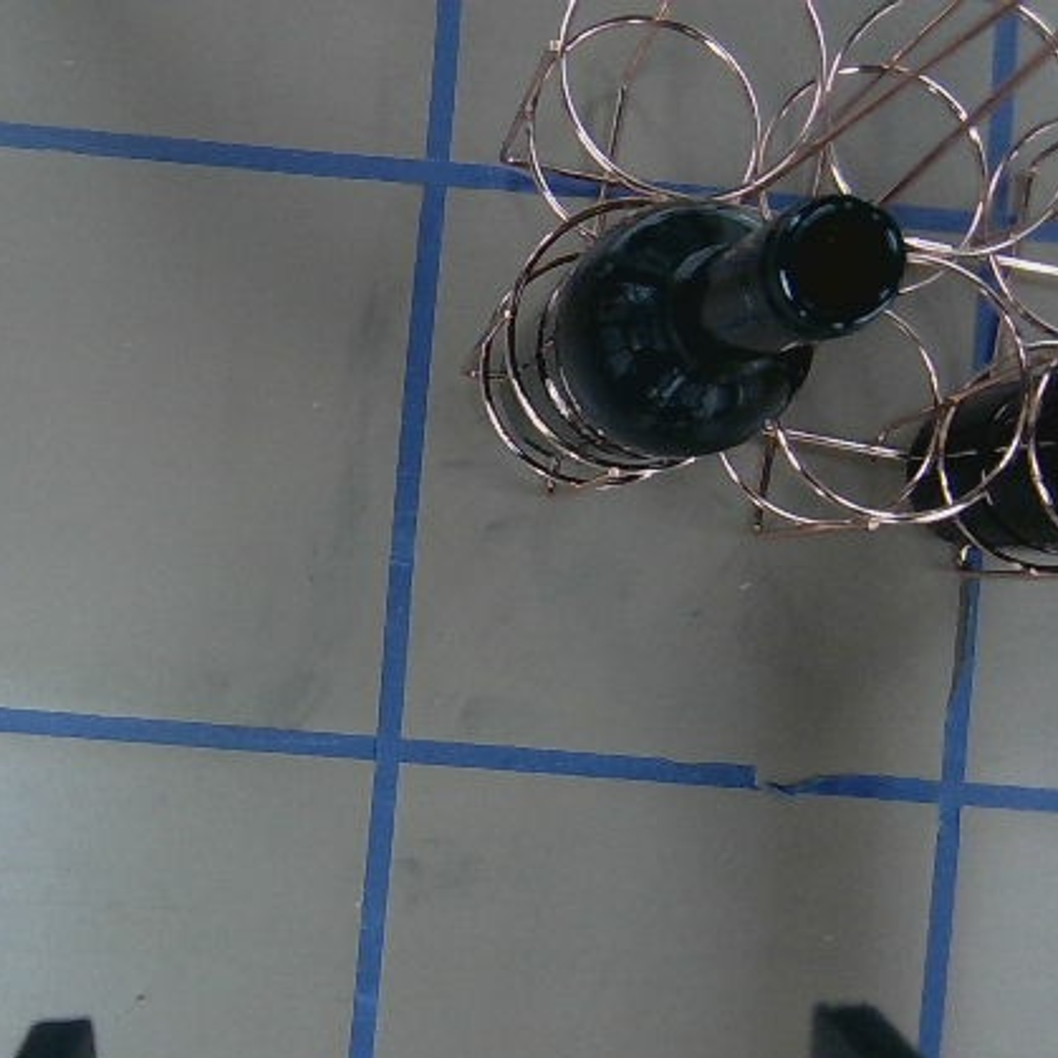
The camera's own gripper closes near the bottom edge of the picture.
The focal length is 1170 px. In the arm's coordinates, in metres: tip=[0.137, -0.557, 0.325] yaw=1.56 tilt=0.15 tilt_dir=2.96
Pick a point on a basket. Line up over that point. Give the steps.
Basket: at (733, 104)
Going straight down, the gripper lands at: (372, 788)
Error right in the image ≈ 0.152 m
Error up in the image ≈ 0.280 m
Image right, in the arm's axes = (cos(yaw), sin(yaw)) = (cos(1.56), sin(1.56)) = (0.011, 1.000)
Image up, in the arm's axes = (-sin(yaw), cos(yaw)) = (-1.000, 0.011)
Move = error right · image right + error up · image up = 0.152 · (0.011, 1.000) + 0.280 · (-1.000, 0.011) = (-0.278, 0.155) m
Target = tip + move = (0.137, -0.557) + (-0.278, 0.155) = (-0.141, -0.402) m
Length of the move = √((-0.278)² + 0.155²) = 0.318 m
Lined up to begin with (within 0.02 m)? 0.318 ≥ 0.02, so no
